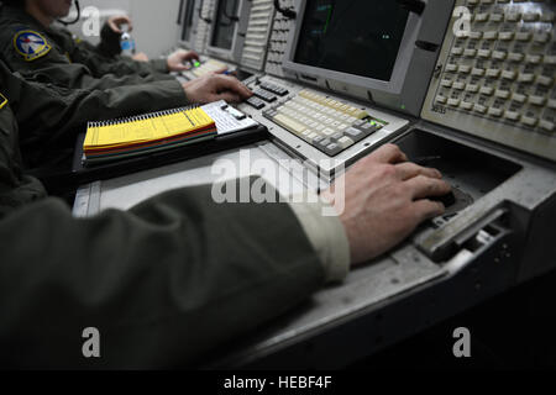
range the spiral binder at (x=146, y=133) to the surface at (x=489, y=147) (inches):
23
closest to lens, the shoulder patch at (x=31, y=45) or the keyboard at (x=318, y=124):
keyboard
the spiral binder camera range (inches):
27
the surface at (x=545, y=74) depth from viewpoint (inches):
20
point-to-point distance the shoulder patch at (x=31, y=45)–the keyboard at (x=318, y=124) (inches):
32
